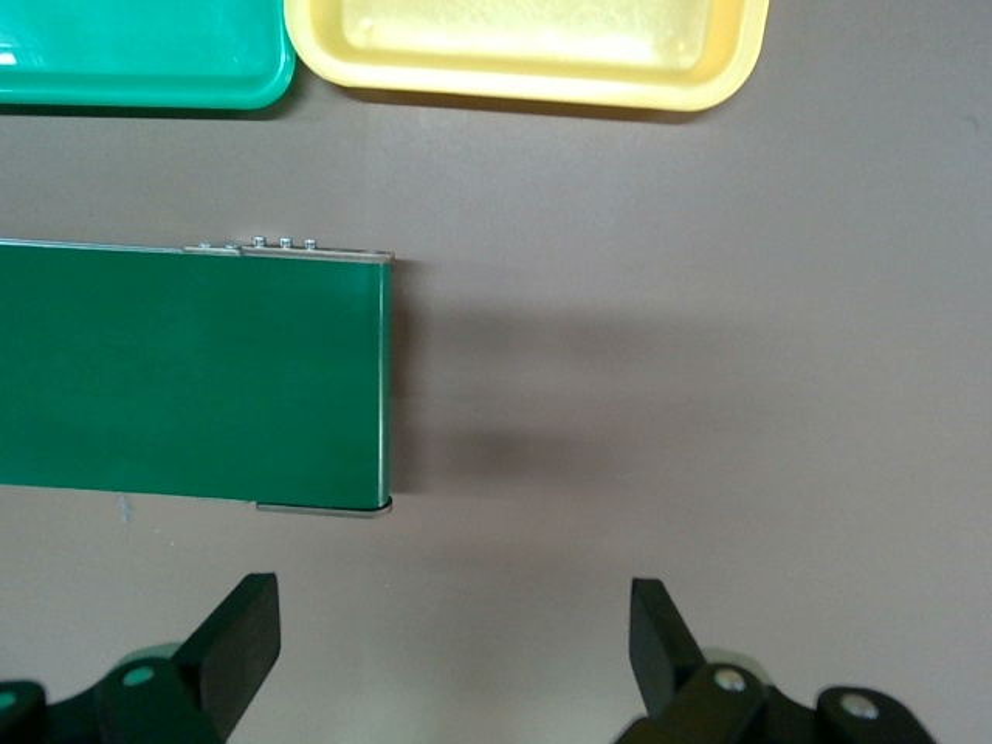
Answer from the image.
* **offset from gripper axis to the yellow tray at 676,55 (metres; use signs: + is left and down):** [-0.118, -0.226]
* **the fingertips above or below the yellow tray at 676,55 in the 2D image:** below
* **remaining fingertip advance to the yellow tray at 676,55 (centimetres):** 21.7
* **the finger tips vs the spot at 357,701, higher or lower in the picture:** higher
